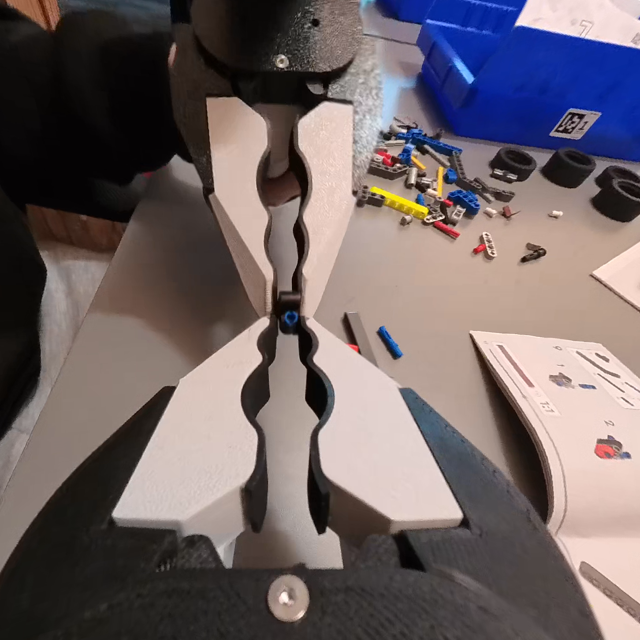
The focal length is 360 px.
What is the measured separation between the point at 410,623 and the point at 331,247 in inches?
5.40

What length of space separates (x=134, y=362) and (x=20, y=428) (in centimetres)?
10.2

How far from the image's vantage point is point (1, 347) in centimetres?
20.2

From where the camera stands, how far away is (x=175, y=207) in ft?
0.909

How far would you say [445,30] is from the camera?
533 mm

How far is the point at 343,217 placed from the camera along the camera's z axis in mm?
163

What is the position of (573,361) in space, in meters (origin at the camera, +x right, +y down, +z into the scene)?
(0.168, 0.030, 0.253)

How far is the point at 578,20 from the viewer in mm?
526

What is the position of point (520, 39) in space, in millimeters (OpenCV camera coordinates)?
(185, -261, 380)

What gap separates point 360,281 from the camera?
0.885ft

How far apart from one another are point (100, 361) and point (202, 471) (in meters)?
0.155

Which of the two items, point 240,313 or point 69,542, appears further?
point 240,313

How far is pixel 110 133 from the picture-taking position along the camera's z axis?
0.800ft

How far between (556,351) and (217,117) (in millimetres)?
254

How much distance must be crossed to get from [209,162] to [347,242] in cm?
15.8

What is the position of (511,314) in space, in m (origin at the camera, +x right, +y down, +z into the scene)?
(0.141, -0.002, 0.282)

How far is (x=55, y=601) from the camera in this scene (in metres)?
0.045

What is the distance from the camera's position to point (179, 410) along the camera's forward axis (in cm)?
8.2

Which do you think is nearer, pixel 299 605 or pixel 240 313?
pixel 299 605

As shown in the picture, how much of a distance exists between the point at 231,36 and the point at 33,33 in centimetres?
17.5
